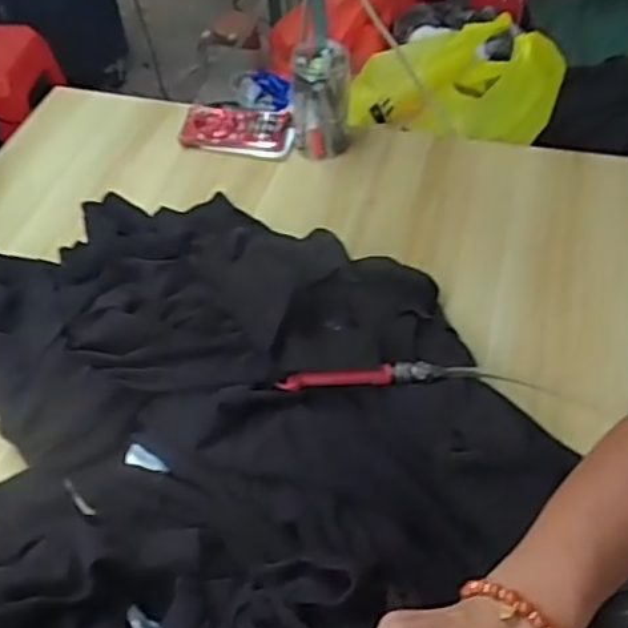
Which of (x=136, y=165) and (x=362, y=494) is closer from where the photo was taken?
(x=362, y=494)

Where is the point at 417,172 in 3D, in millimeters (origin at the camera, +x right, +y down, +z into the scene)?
(138, -190, 994)

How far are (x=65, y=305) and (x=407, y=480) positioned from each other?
434mm

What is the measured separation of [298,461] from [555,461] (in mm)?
228

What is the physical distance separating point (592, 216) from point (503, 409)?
1.171 ft

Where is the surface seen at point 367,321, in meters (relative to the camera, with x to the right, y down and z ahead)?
(0.056, 0.008, 0.774)

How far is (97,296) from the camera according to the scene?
2.691 feet

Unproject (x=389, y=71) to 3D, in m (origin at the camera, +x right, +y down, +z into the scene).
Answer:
(0.118, -0.381, 1.165)

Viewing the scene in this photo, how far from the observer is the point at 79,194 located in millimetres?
1046

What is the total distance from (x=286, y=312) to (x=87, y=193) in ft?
1.49

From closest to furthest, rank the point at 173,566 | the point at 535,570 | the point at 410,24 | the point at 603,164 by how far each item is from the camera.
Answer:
the point at 535,570 < the point at 173,566 < the point at 603,164 < the point at 410,24

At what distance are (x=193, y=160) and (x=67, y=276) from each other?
0.28m

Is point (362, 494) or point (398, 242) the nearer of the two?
point (362, 494)

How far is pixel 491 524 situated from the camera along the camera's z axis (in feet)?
2.06

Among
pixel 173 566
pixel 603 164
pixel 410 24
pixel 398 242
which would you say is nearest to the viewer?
pixel 173 566

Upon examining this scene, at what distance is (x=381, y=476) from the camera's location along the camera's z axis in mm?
660

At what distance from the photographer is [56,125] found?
109.1cm

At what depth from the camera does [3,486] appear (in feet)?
2.54

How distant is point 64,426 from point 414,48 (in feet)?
2.42

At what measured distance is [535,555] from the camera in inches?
16.61

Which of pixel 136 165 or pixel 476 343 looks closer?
pixel 476 343

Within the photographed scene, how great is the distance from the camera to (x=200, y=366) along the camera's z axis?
740mm

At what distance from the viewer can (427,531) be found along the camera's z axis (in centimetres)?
63.4
